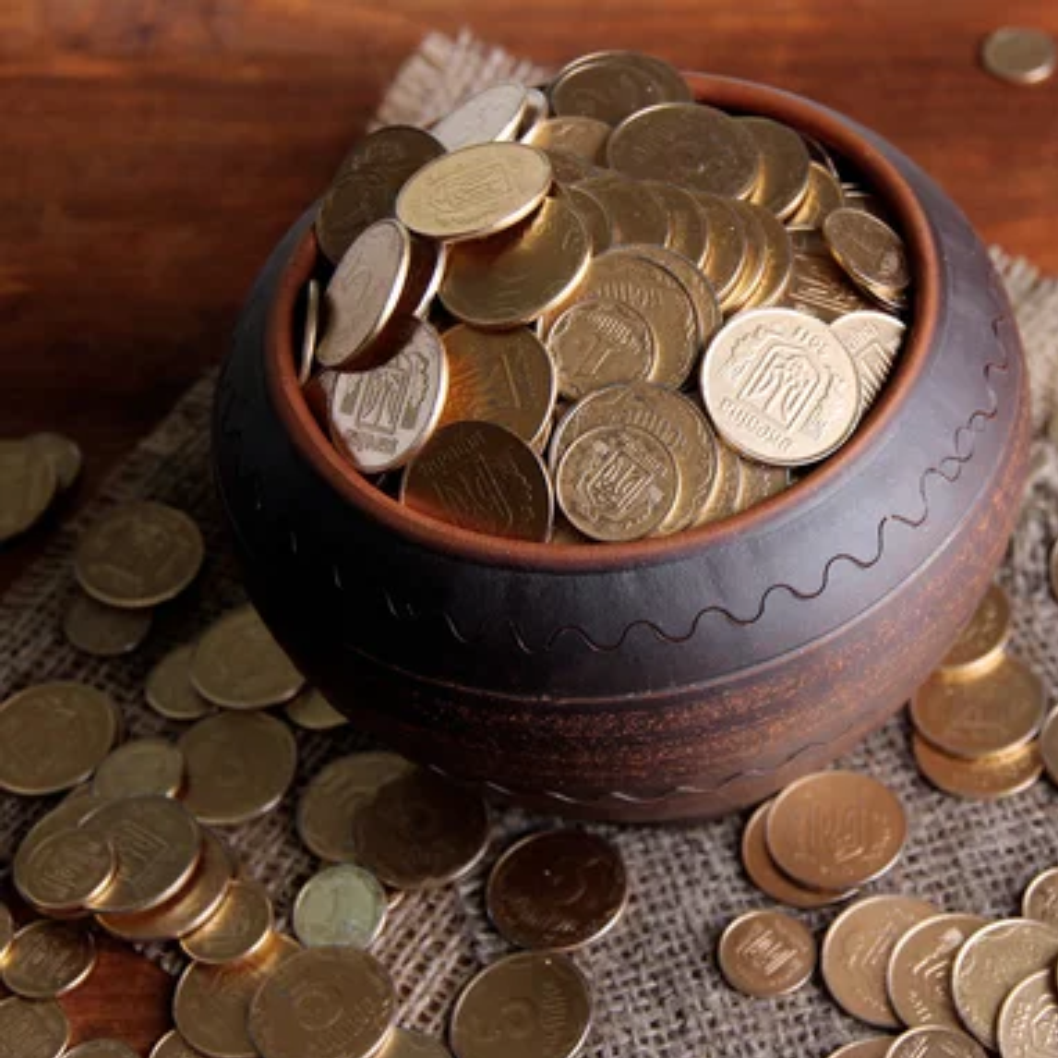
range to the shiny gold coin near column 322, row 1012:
17.3 inches
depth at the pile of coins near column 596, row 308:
15.8 inches
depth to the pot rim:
15.2 inches
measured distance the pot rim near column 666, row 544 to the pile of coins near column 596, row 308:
1.5 inches
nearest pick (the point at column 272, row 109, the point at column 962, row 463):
The point at column 962, row 463
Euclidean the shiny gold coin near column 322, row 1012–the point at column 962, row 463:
5.2 inches
